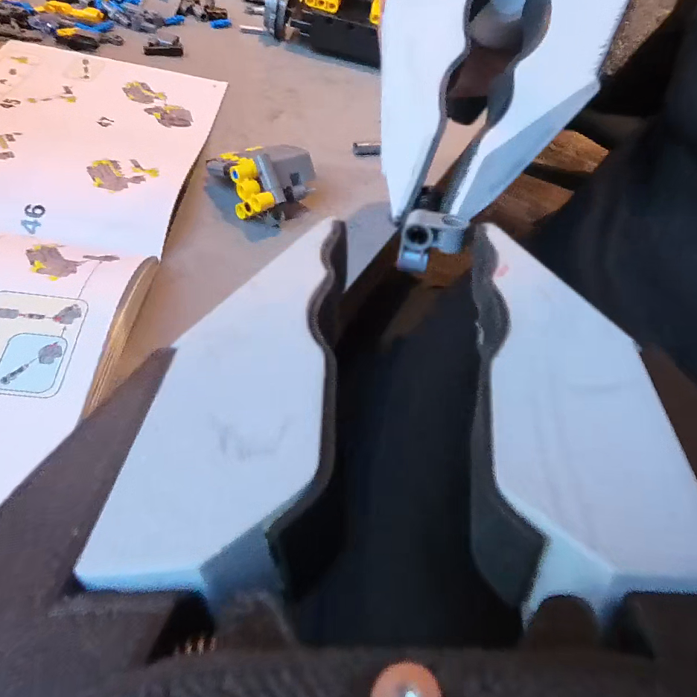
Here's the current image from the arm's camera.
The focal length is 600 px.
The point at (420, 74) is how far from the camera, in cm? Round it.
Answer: ~15 cm
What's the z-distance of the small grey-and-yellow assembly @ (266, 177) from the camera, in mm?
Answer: ~275 mm
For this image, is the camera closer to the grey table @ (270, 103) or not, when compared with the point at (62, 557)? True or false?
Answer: false
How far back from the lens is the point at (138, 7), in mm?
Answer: ~418 mm
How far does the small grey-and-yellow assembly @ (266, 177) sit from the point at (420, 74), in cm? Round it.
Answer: ~14 cm
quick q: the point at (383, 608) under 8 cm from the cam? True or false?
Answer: false
